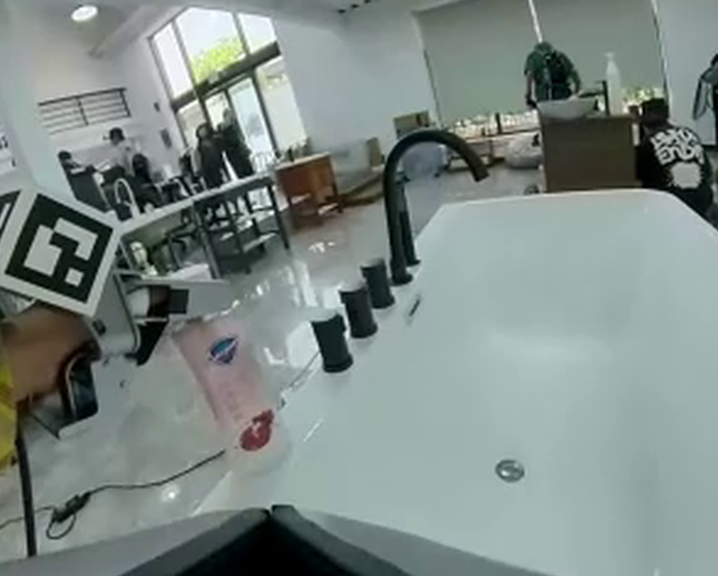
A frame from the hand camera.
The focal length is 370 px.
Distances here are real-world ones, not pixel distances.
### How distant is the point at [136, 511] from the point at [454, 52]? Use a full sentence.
The point at [454, 52] and the point at [136, 511] sit about 6.53 m from each other.

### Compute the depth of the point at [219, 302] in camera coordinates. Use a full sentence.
The distance between the lens and the point at [219, 302] is 0.28 m.

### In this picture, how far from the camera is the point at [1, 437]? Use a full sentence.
Seen from the camera, the point at [1, 437] lies at a depth of 0.16 m.

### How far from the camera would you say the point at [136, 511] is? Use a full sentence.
From the viewpoint of this photo, the point at [136, 511] is 0.93 m away.

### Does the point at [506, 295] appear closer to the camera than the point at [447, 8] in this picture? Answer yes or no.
Yes.

